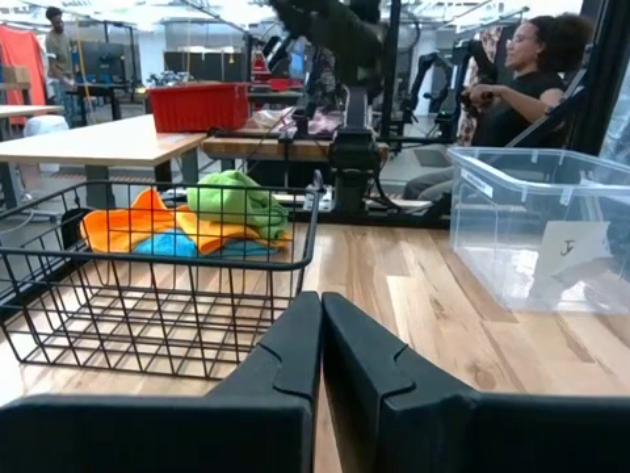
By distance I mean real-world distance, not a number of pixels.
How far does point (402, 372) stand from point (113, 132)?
7.568 feet

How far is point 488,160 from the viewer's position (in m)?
0.66

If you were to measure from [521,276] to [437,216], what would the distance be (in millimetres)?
285

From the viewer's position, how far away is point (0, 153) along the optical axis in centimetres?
141.7

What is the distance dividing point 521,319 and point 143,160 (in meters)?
1.27

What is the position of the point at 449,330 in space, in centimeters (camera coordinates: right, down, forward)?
(13.9, 9.8, 45.2)

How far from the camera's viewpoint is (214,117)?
2047 mm

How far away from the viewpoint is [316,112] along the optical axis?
1.98 meters

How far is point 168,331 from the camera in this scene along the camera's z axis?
1.395ft

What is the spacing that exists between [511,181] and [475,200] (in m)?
0.12

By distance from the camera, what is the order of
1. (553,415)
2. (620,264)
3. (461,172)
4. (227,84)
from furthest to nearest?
(227,84) → (461,172) → (620,264) → (553,415)

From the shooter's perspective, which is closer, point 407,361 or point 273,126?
point 407,361

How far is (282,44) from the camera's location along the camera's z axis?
0.57 metres

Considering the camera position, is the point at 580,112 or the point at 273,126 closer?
the point at 580,112

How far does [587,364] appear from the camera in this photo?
1.333ft

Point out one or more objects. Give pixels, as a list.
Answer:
- basket (145,283)

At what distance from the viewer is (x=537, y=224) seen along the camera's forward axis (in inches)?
17.93

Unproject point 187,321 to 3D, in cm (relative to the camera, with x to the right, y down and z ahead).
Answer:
(-12.7, 8.4, 41.2)
